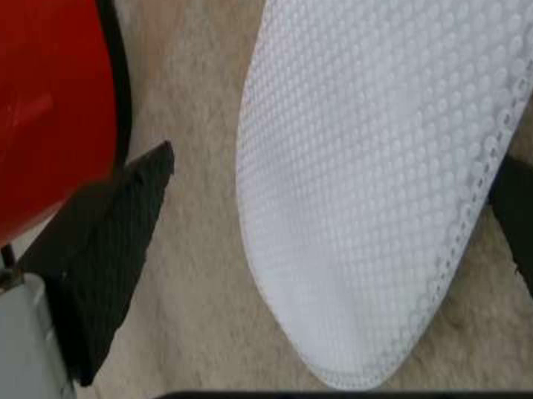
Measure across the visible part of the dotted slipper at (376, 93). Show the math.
Real size ≈ 10.7 cm
Opposite edges: (257, 41), (506, 150)
Apparent size = sqrt((506 - 257)^2 + (150 - 41)^2) = 272 px
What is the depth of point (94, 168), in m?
0.276
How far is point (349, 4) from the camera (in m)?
0.129
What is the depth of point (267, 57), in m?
0.164
